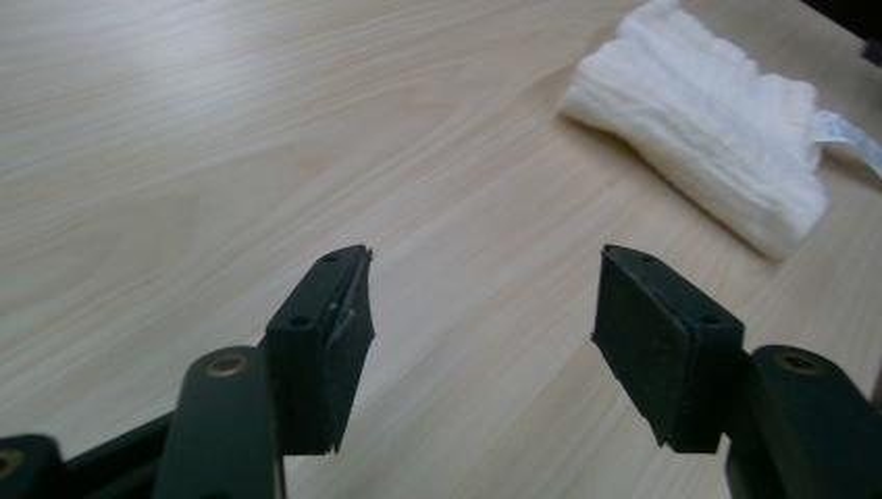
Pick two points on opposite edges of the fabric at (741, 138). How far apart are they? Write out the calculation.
Physical size ≈ 14.1 cm
Endpoints: (608, 43), (827, 199)
Size in pixels = √((827 − 608)² + (199 − 43)²) = 269 px
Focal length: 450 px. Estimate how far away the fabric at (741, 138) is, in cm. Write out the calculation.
Distance from the camera = focal length × physical size ÷ size in pixels = 450 × 14.1 ÷ 269 = 23.6 cm
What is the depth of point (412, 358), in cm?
16.8
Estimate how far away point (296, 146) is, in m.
0.206
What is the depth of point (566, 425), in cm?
16.9
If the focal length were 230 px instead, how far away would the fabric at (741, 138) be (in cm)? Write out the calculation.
Distance from the camera = focal length × physical size ÷ size in pixels = 230 × 14.1 ÷ 269 = 12.1 cm
